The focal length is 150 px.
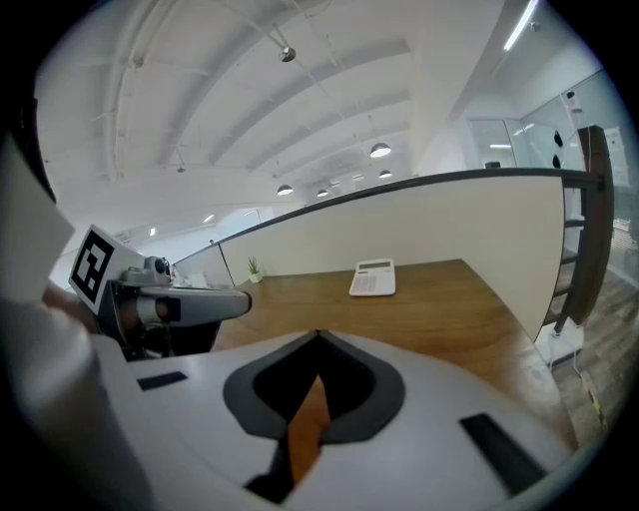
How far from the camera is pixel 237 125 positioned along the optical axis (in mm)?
2574

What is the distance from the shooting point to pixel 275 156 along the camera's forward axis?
13.063 feet

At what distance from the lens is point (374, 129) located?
3.279 metres

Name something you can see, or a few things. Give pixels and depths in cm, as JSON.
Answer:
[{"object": "calculator", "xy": [374, 280], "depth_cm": 40.1}]

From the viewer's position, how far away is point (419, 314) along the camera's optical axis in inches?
9.72

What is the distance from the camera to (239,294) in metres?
0.125

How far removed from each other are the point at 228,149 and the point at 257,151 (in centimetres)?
82.1

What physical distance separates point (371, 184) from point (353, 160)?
1097mm

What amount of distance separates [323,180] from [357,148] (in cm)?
185.2

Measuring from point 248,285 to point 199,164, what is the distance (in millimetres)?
4872

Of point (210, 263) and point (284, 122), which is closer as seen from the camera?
point (210, 263)

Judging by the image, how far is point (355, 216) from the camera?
49.5 cm

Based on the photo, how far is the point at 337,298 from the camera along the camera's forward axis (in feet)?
1.292

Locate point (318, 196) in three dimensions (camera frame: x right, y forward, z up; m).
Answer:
(-0.120, 5.947, 2.429)

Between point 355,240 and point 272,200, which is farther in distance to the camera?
point 272,200

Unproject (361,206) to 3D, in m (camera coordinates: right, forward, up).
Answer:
(0.136, 0.477, 0.163)

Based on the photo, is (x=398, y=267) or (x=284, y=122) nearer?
(x=398, y=267)

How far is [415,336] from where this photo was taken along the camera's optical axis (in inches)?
8.07
